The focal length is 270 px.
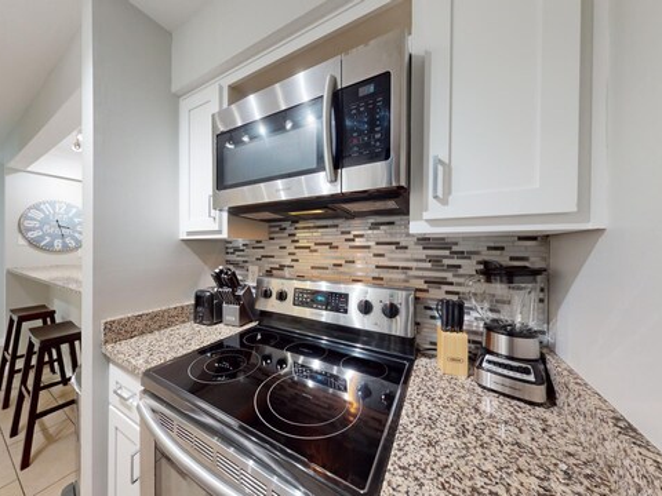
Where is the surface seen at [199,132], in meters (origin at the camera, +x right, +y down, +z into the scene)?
(-0.66, -0.56, 1.23)

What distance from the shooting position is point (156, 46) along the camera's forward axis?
120cm

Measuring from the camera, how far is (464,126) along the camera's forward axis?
745 mm

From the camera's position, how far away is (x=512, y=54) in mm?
702

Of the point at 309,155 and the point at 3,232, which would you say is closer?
the point at 309,155

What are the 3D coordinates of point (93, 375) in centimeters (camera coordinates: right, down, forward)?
(-100, 53, 98)

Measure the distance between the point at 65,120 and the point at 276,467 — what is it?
7.76 feet

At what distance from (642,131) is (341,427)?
84 centimetres

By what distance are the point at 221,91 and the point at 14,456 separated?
2.52 metres

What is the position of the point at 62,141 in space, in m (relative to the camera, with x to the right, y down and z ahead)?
(-2.35, -0.92, 2.01)

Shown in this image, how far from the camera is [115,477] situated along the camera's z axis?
0.97 metres

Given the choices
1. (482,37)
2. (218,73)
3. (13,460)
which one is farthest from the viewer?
(13,460)

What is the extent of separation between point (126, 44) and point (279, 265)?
1228mm

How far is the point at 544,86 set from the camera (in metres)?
0.68

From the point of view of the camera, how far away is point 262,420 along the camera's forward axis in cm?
63

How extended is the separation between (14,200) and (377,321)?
434 centimetres

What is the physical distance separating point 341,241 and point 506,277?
0.63 metres

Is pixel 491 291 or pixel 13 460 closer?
pixel 491 291

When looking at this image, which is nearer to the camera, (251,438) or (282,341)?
(251,438)

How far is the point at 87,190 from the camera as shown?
3.22 feet

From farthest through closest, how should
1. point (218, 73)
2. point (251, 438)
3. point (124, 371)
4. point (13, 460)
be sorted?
point (13, 460) → point (218, 73) → point (124, 371) → point (251, 438)

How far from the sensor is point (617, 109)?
0.64m

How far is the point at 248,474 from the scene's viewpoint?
1.86ft
